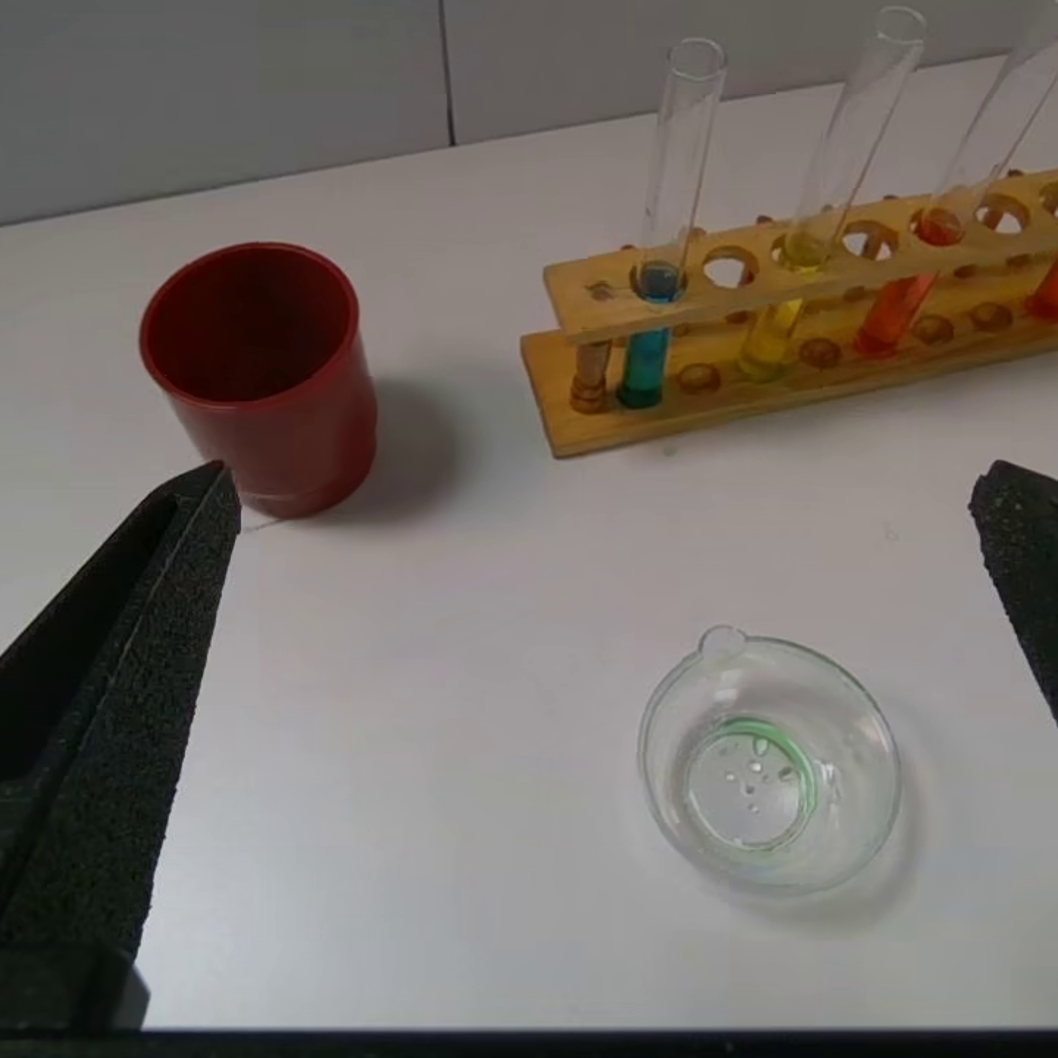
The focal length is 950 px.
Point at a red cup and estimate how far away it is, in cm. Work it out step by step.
Pixel: (250, 318)
Edges: (205, 257), (352, 490)
Size in pixels = sqrt((352 - 205)^2 + (490 - 257)^2) = 275 px
Physical size: about 11.2 cm
Distance from the camera = focal length * physical size / size in pixels = 950 * 11.2 / 275 = 38.7 cm
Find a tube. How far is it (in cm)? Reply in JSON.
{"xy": [825, 207], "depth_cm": 34.5}
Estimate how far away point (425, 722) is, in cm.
37.2
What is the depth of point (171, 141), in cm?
49.5
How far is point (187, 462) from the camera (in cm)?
43.5
